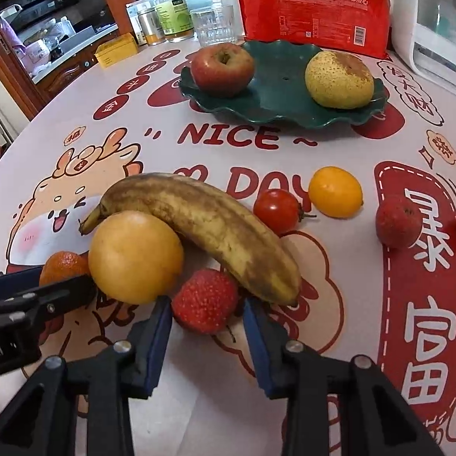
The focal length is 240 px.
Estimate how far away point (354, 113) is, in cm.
16.4
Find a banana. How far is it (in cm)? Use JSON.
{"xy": [202, 227], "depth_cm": 12.3}
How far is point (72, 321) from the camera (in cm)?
14.5
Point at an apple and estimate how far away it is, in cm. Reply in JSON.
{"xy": [222, 66], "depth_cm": 18.2}
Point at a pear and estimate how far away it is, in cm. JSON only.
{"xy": [340, 79], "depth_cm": 14.5}
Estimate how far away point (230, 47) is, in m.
0.178
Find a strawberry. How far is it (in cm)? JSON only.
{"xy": [205, 301], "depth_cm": 10.7}
